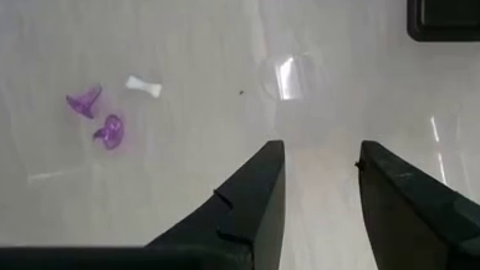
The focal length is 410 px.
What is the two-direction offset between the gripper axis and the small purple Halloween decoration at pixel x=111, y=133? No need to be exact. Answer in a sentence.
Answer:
It's 139 mm to the left and 70 mm down in the gripper's frame.
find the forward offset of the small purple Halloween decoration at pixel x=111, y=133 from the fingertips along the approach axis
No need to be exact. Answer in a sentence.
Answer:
It's 161 mm.
